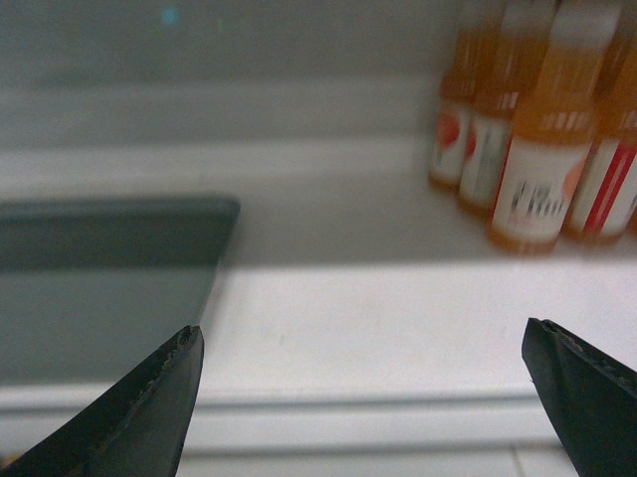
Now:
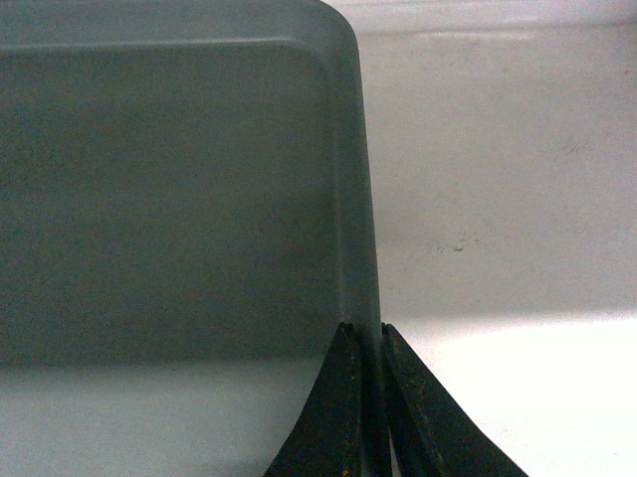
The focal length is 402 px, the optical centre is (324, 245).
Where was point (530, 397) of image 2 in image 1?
[299, 291]
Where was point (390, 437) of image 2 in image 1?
on the gripper
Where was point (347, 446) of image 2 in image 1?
on the gripper
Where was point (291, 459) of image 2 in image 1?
on the gripper
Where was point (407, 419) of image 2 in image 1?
on the gripper
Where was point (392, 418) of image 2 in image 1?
on the gripper
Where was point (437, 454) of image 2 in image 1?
on the gripper
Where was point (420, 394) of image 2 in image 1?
on the gripper
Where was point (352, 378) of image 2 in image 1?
on the gripper
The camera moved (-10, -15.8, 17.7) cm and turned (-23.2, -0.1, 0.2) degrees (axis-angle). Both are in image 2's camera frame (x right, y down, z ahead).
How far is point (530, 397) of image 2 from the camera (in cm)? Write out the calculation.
Match in image 1: (299, 291)
Lens distortion: small
Corrected for the turn = (299, 291) rotated by (23.2, 0.1, -0.2) degrees = (299, 125)
Parallax in y = 125 - 397 = -272 px
Pixels from centre = 125 - 245 = -120 px
Depth = (focal length * move down - pixels from centre * move ahead) / parallax = (402 * (-15.8) - (-120) * 17.7) / (-272) = (-6351.6 - (-2124)) / (-272) = -4227.6 / (-272) = 15.5 cm
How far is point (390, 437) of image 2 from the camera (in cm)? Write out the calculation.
Match in image 1: it moves with the camera, so can't triangulate
Estimated depth ≈ 7.9 cm
